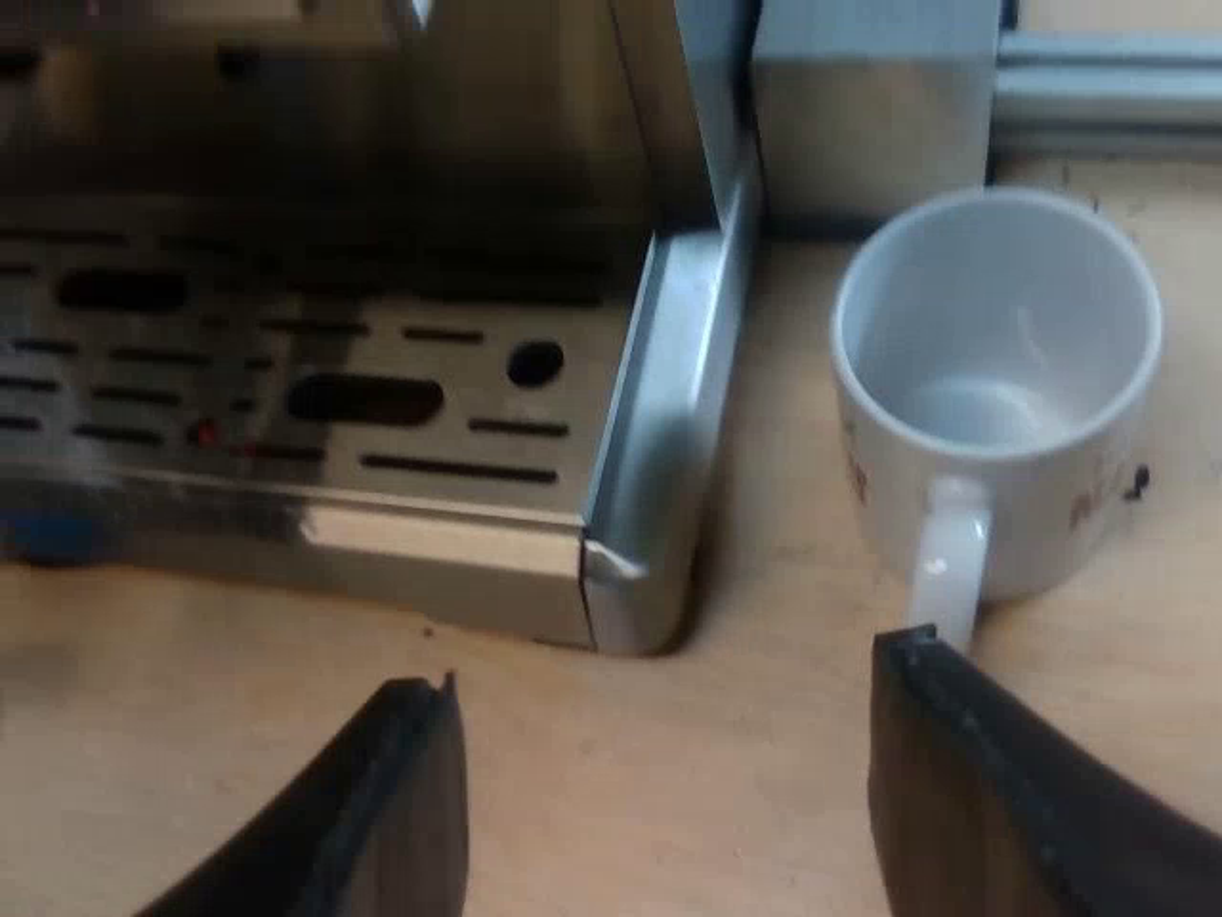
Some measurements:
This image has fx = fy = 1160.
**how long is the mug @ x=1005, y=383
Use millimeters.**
125

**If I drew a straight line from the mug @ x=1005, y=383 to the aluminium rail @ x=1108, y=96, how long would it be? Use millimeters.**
111

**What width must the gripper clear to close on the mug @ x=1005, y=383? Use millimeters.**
78

